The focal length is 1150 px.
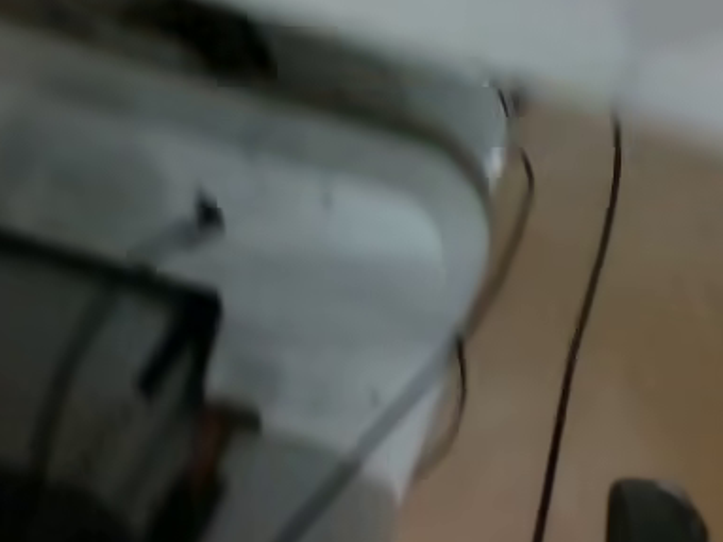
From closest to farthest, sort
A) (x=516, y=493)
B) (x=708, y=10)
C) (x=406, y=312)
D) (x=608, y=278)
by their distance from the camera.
1. (x=708, y=10)
2. (x=406, y=312)
3. (x=608, y=278)
4. (x=516, y=493)

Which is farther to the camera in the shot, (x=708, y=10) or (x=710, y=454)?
(x=710, y=454)

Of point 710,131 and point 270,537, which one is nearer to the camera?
point 710,131

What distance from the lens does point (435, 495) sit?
1.360 meters

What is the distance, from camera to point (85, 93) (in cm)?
52.4

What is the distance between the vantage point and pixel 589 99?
0.374 metres

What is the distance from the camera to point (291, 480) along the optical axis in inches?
24.13

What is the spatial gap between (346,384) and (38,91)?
0.677ft

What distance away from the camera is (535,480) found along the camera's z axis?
132.6 centimetres

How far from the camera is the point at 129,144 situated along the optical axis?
53.3 centimetres

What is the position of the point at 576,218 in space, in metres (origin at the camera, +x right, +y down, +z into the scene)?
(0.218, -0.054, 1.159)

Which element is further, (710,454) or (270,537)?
(710,454)

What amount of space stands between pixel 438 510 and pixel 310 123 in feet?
3.027

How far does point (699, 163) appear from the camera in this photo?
3.665ft

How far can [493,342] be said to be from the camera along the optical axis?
1.241m

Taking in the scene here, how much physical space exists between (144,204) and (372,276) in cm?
11.4

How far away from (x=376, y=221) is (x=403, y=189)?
20mm

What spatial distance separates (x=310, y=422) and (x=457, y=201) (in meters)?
0.149

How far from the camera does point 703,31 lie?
0.356 meters

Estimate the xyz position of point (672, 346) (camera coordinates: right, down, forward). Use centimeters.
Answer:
(33.1, 8.0, 121.7)

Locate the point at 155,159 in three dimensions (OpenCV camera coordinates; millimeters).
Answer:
(-95, -52, 535)

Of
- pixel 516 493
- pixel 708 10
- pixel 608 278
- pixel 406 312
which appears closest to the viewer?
pixel 708 10
